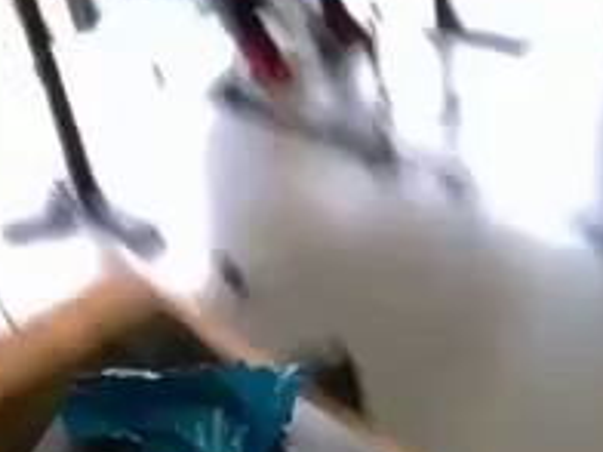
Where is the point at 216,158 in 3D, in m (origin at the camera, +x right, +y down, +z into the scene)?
(-0.273, -0.209, 3.118)

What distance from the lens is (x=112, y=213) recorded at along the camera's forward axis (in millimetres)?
2885

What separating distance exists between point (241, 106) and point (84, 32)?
0.70m

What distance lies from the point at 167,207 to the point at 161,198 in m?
0.08

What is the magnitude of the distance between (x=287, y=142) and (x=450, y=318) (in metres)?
1.08

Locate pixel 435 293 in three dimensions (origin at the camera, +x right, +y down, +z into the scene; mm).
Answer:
(283, 152, 2301)

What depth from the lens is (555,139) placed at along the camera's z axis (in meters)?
2.83

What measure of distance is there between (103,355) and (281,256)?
1.80 meters

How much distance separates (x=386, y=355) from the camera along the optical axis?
2125mm

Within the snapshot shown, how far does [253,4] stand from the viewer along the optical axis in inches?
127.26

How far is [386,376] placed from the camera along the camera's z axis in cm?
206.4

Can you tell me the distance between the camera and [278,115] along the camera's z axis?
3290mm

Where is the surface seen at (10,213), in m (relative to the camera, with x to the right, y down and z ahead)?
(-0.894, -0.039, 2.972)

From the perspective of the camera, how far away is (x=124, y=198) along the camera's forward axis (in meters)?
2.99

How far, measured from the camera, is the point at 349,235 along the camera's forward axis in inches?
101.62

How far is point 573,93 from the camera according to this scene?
3055 mm
